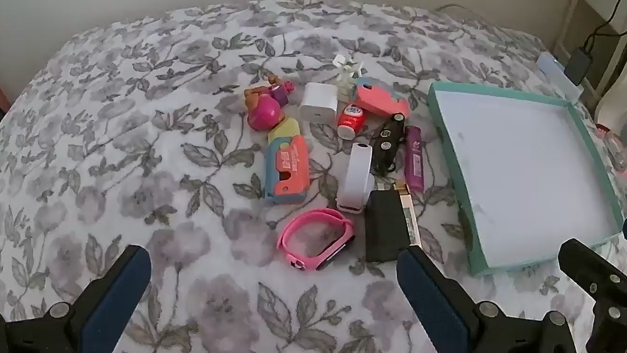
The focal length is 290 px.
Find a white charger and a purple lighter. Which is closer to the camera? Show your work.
White charger: at (319, 96), depth: about 32.1 cm
Purple lighter: at (414, 156), depth: about 27.8 cm
Compare the depths: 27.8 < 32.1
Closer to the camera: purple lighter
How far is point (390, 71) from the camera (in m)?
0.373
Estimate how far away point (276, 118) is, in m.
0.320
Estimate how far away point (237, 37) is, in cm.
46.8
